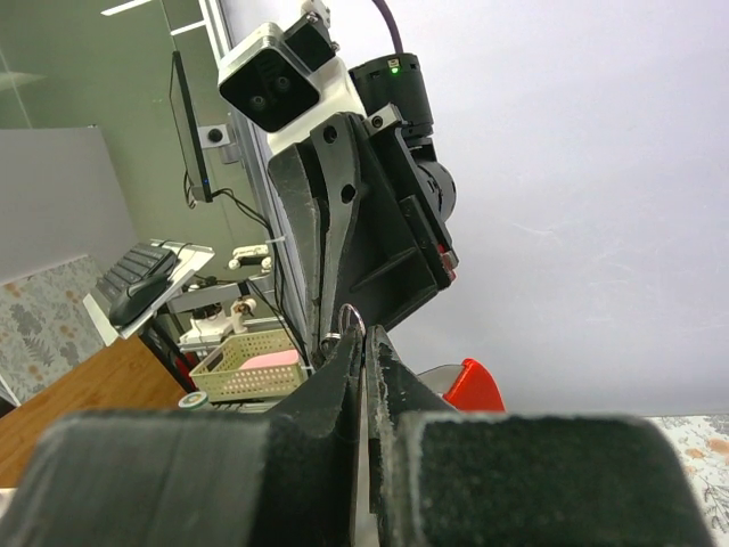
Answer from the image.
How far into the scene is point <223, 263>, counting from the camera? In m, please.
2.57 meters
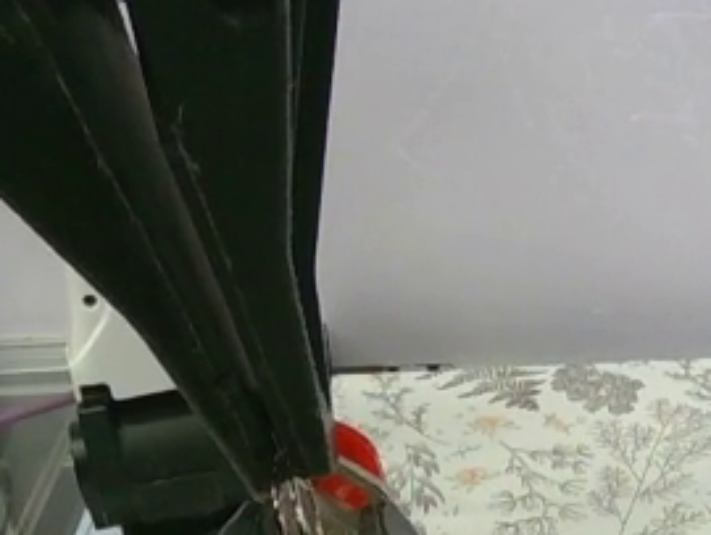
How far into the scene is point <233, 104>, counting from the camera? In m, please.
0.11 meters
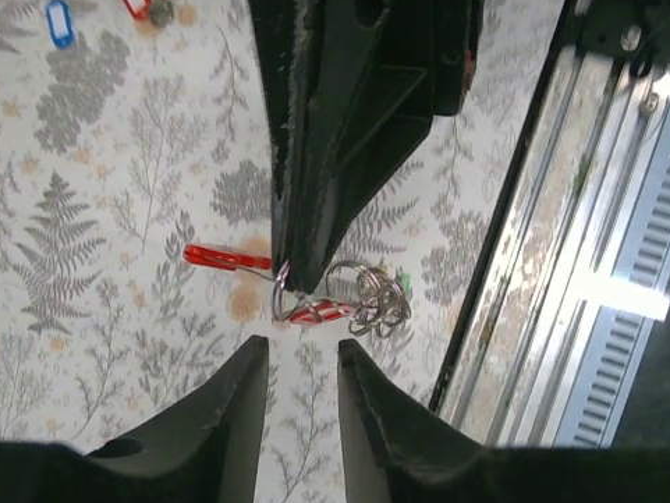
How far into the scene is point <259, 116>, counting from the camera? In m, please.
0.49 meters
